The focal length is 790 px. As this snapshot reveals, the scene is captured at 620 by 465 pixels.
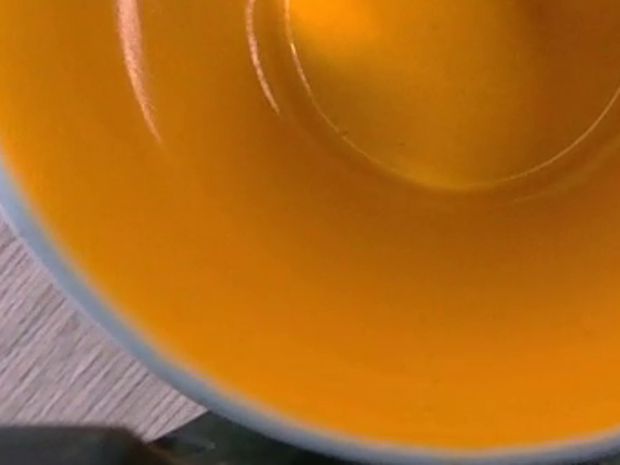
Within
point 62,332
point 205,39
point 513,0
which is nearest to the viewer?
point 205,39

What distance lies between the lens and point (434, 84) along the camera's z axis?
0.143 m

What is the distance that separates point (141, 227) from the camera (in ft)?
0.256

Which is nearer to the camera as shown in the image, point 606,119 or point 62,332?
point 606,119

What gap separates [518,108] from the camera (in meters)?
0.140

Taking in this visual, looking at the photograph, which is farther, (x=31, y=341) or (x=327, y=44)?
(x=31, y=341)

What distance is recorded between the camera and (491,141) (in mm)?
142

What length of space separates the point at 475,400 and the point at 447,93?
0.085m

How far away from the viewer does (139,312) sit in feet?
0.224

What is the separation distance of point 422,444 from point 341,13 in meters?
0.099

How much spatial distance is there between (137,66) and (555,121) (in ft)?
0.256

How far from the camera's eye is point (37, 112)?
0.244 feet

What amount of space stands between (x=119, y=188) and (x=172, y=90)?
0.083 ft

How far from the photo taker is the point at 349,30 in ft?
0.477

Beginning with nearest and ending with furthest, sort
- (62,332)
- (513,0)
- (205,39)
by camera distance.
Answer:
1. (205,39)
2. (513,0)
3. (62,332)

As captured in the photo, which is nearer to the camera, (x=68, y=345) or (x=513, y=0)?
(x=513, y=0)

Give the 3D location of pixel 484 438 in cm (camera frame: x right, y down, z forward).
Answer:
(1.4, 1.7, 6.4)

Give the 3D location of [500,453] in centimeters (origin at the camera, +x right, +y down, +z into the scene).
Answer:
(1.6, 1.8, 6.3)

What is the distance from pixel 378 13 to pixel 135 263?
0.087 m

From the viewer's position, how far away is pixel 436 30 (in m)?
0.142

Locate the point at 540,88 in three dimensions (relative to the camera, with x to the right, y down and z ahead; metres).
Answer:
(0.042, -0.026, 0.139)

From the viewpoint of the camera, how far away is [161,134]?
0.094 m
